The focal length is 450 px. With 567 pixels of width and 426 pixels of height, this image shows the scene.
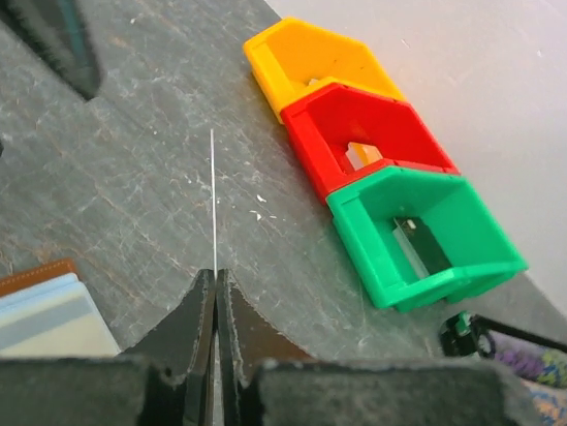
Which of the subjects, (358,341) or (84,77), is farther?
(358,341)

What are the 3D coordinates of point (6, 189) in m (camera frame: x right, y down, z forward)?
(-0.191, -0.017, 0.286)

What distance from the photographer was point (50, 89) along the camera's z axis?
36.6 cm

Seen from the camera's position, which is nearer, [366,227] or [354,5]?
[366,227]

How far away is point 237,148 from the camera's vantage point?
46.6cm

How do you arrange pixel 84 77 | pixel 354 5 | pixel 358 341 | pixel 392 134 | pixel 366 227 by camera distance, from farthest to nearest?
pixel 354 5, pixel 392 134, pixel 366 227, pixel 358 341, pixel 84 77

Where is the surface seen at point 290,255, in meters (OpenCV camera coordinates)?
(0.005, 0.039, 0.411)

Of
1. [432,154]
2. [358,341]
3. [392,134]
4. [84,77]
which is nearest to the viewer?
[84,77]

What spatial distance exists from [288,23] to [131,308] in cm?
40.8

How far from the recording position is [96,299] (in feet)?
0.908

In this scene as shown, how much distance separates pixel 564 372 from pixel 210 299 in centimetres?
47.9

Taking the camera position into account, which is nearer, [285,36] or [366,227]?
[366,227]

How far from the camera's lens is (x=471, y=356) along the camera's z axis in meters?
0.421

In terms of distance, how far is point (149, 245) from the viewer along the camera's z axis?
0.327m

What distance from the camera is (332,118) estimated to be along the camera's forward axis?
1.756 ft

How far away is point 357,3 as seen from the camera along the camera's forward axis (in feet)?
2.272

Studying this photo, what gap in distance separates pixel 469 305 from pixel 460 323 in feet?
0.337

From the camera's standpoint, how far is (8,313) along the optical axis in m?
0.230

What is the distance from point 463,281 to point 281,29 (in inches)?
13.92

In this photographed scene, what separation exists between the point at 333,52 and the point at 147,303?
1.473 ft

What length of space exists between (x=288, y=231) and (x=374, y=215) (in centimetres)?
12.0

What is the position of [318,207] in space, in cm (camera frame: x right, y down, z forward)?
(3.5, -0.6, 48.2)

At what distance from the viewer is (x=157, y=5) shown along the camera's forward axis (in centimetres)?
55.9
